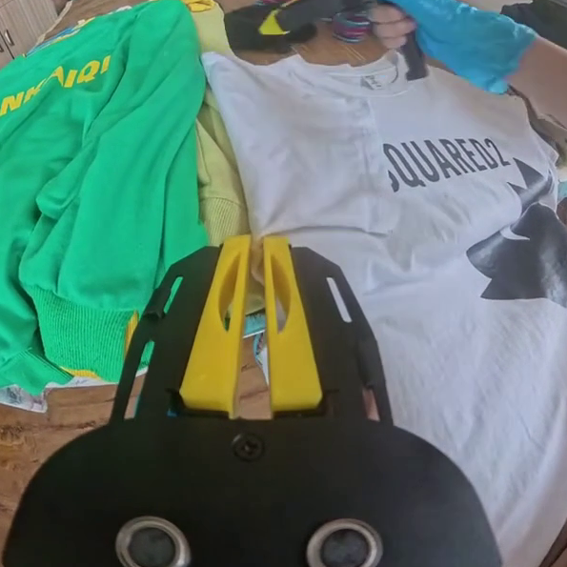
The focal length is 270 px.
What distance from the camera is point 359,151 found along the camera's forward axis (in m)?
0.362

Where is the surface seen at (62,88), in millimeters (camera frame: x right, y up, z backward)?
(-449, 376, -325)

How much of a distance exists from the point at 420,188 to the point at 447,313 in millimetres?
185

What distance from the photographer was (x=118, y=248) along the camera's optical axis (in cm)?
20.7

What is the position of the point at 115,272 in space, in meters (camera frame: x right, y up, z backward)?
(-0.144, 0.005, -0.204)

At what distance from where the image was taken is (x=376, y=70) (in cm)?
46.4

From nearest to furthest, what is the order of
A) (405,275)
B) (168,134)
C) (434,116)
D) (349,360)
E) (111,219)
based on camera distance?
(349,360) → (111,219) → (168,134) → (405,275) → (434,116)

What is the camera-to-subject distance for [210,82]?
30.9cm

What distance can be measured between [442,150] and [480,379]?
0.369 m

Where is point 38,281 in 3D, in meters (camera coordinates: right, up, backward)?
(-0.226, -0.009, -0.187)

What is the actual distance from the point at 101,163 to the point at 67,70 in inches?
18.90

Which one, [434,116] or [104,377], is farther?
[434,116]

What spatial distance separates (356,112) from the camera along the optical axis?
0.397 m

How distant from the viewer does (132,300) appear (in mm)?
209

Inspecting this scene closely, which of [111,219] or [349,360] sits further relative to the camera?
[111,219]

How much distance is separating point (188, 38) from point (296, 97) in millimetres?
216

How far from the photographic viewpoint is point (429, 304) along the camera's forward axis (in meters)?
0.310

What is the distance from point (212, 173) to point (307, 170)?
116 millimetres

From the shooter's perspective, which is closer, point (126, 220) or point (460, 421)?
point (126, 220)

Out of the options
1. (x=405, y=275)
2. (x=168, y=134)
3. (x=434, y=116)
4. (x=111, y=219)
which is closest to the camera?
(x=111, y=219)

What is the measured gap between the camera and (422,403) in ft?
0.870

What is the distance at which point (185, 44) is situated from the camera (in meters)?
0.295

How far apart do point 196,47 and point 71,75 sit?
327 mm
